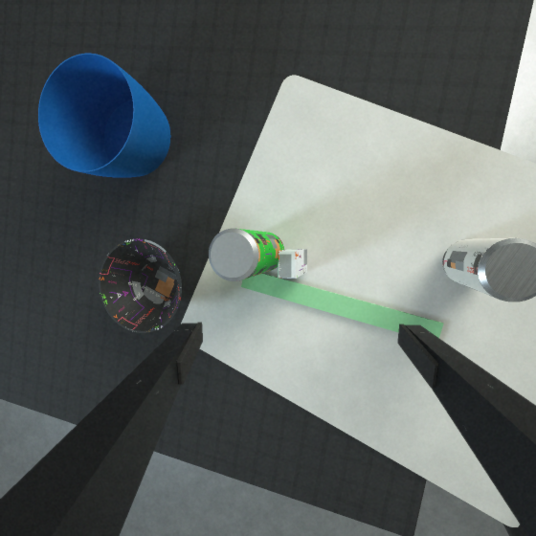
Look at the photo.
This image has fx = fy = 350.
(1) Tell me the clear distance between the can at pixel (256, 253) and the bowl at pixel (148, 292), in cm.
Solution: 7.8 centimetres.
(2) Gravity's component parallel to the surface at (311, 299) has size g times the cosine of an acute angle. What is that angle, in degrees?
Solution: 90 degrees.
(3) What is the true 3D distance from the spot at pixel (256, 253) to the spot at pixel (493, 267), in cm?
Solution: 20.4 centimetres.
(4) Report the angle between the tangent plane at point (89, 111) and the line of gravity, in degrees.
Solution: 10 degrees.
